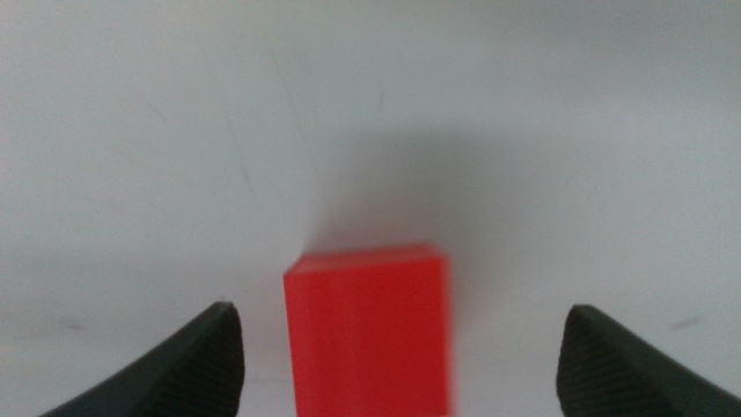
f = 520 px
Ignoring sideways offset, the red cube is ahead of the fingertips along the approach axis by 34 millimeters.
